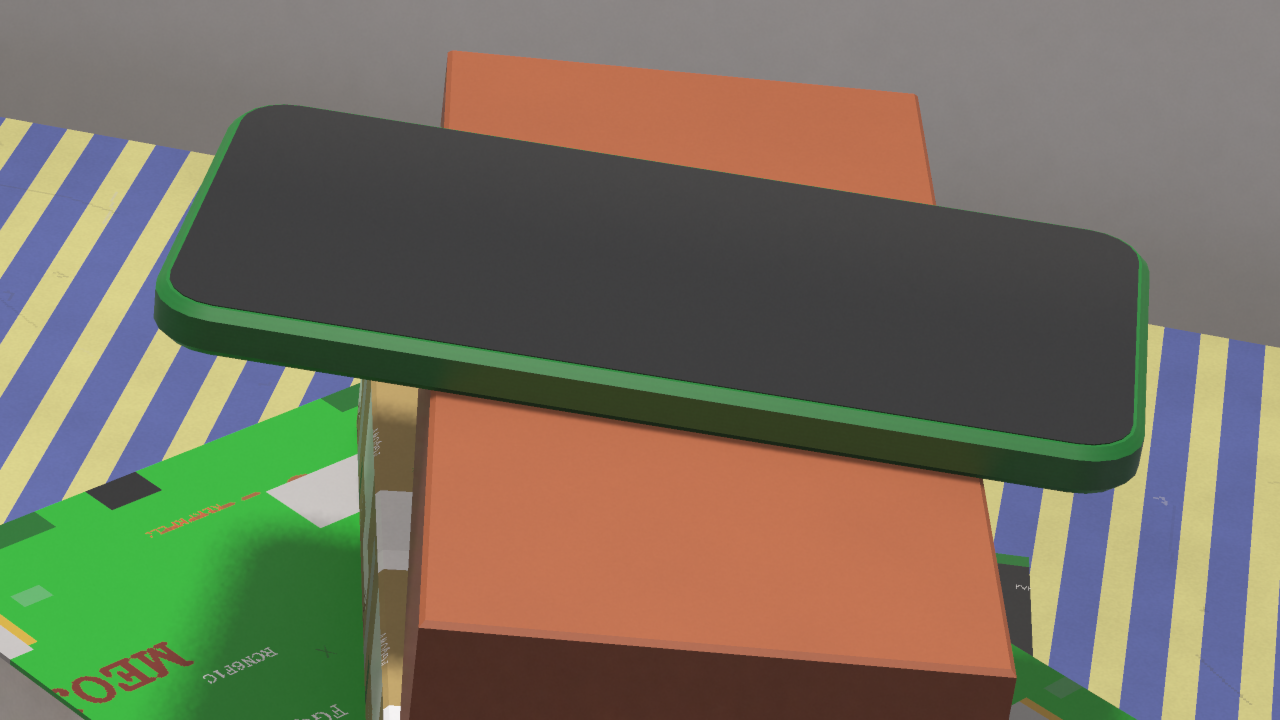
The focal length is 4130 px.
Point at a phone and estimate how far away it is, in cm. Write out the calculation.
Location: (666, 297)
Edges: (185, 218), (1146, 371)
Span in the image = √((1146 − 185)² + (371 − 218)²) = 973 px
Physical span ≈ 14.7 cm
Distance from the camera = focal length × physical span ÷ span in the image = 4130 × 14.7 ÷ 973 = 62.4 cm
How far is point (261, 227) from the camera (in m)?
0.63
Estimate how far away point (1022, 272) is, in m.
0.64
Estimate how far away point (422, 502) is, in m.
0.60
